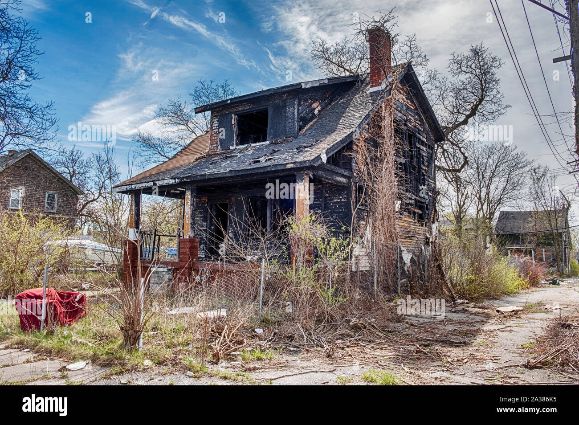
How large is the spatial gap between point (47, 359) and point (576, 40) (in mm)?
10977

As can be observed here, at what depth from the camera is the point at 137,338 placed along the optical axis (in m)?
5.34

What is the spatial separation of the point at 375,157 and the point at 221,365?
30.9 feet

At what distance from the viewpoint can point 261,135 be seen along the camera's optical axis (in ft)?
49.6

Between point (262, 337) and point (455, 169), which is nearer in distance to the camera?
point (262, 337)

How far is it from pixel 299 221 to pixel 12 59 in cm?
1063

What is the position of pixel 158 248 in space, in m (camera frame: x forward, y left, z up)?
(11.37, 3.98, -1.10)

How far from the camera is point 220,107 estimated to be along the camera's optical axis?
14.5 metres

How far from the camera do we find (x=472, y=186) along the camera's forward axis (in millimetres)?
28891

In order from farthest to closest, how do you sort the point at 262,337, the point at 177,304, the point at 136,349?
the point at 177,304 → the point at 262,337 → the point at 136,349

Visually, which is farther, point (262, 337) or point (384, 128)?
point (384, 128)

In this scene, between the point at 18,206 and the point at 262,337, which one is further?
the point at 18,206

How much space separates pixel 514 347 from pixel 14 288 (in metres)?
11.4

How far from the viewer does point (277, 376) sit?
4.58 meters

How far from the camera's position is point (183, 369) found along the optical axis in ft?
15.7

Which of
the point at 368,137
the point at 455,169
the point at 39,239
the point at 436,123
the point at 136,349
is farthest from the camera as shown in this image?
the point at 455,169

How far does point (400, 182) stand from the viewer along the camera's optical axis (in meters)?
13.4

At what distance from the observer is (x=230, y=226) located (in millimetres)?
14094

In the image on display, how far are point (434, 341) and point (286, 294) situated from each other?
9.23 feet

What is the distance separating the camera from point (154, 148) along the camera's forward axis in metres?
29.1

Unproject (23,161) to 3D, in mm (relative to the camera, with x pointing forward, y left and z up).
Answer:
(25203, 17886, 3433)

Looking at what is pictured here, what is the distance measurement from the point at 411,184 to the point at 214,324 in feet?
34.3

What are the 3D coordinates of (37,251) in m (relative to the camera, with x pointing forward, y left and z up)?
(10.08, 6.79, -1.05)
